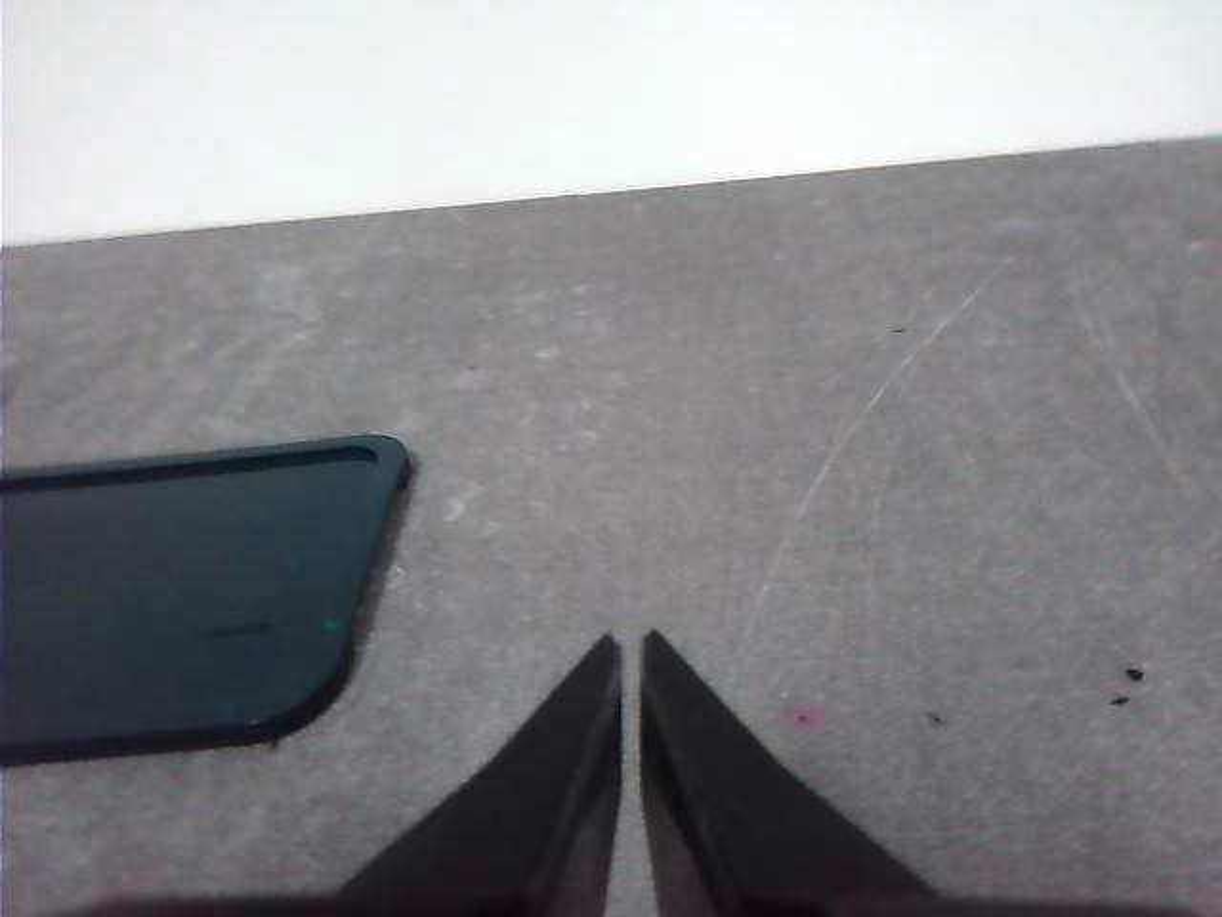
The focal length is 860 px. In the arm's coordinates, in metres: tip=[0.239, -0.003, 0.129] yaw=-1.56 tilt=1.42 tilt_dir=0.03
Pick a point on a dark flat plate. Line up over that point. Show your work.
Dark flat plate: pixel (182, 583)
Spot straight below the gripper: below the picture
Gap right in the picture: about -0.181 m
Gap up in the picture: about 0.165 m
Picture right, in the arm's axes = (cos(yaw), sin(yaw)) = (cos(-1.56), sin(-1.56)) = (0.011, -1.000)
Picture up, in the arm's axes = (-sin(yaw), cos(yaw)) = (1.000, 0.011)
Move = gap right * picture right + gap up * picture up = -0.181 * (0.011, -1.000) + 0.165 * (1.000, 0.011) = (0.163, 0.183) m
Target = tip + move = (0.239, -0.003) + (0.163, 0.183) = (0.402, 0.180) m
Distance to move = sqrt(0.163^2 + 0.183^2) = 0.245 m
Lined up to begin with (within 0.02 m)? 0.245 >= 0.02, so no
